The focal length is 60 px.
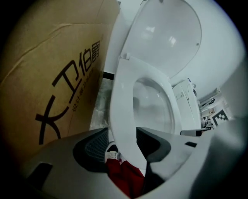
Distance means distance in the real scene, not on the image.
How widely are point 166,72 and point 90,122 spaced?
641mm

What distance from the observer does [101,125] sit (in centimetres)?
46.6

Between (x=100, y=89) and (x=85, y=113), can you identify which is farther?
(x=100, y=89)

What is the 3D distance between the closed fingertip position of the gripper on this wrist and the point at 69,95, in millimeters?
149

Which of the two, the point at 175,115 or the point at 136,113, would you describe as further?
the point at 136,113

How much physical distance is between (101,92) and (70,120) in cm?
46.9

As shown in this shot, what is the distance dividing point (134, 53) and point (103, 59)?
0.794 feet

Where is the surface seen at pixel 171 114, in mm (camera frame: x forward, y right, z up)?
(250, 247, -76)

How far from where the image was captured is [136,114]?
399 millimetres

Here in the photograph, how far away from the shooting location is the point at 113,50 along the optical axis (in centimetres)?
40.0

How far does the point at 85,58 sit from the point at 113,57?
41.4 centimetres

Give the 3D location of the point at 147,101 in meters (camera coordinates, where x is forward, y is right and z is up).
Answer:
(0.388, 0.165, -0.015)

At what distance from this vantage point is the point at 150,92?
362 mm

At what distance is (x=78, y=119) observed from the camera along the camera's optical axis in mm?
188

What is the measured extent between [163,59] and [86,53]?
0.337 metres

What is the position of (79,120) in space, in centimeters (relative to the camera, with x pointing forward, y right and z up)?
(20.1, -18.1, -8.7)

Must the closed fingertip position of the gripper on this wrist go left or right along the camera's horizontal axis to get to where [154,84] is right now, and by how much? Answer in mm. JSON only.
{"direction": "right", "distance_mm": 161}

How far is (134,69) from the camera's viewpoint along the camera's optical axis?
219mm

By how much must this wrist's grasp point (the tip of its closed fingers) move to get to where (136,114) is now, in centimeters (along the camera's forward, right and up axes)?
(28.6, 8.5, -5.4)

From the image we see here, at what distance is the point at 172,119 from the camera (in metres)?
0.240

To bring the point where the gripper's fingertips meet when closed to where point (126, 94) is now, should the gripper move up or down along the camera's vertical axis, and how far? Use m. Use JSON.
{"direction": "up", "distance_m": 0.069}

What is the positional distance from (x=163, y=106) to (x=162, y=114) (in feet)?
0.147

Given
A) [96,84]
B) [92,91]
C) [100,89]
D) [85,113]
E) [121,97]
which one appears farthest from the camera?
[100,89]

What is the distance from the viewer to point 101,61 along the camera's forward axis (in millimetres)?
331

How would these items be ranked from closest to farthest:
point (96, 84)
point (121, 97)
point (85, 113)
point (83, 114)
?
1. point (121, 97)
2. point (83, 114)
3. point (85, 113)
4. point (96, 84)

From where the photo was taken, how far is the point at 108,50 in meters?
0.396

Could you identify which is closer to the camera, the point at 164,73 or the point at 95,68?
the point at 95,68
